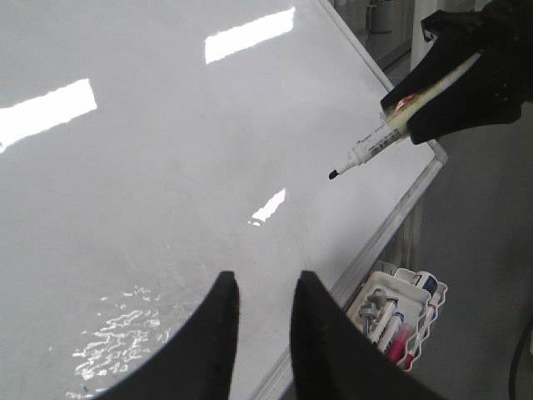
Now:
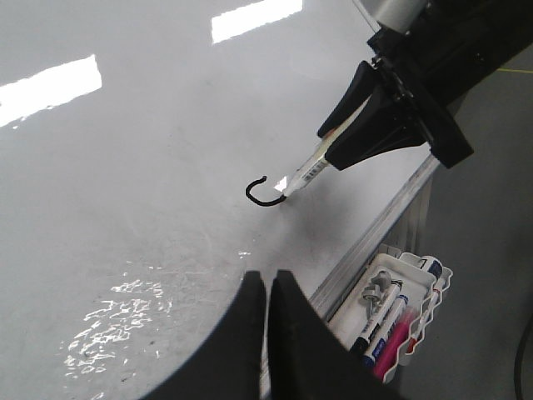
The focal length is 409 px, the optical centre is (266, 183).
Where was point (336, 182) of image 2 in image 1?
[328, 206]
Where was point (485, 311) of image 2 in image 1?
[483, 322]
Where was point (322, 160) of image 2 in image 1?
moved
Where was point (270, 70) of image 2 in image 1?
[263, 97]
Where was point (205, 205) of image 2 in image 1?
[201, 234]
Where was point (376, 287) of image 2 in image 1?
[371, 305]
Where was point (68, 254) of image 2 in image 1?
[68, 290]
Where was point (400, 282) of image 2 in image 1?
[395, 300]
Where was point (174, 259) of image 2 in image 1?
[171, 290]
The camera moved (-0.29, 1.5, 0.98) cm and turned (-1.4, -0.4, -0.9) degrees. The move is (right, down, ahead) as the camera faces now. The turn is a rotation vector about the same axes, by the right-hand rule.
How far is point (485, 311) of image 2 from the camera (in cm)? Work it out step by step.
In image 1: (483, 322)
Lens distortion: small
Corrected for the turn = (483, 322) rotated by (1.4, 0.4, 0.9) degrees = (483, 315)
Parallax in y = 315 - 311 = 4 px, too small to triangulate
Depth ≈ 141.0 cm
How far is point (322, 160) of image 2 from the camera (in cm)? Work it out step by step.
In image 1: it moved, so can't triangulate
Depth ≈ 33.3 cm
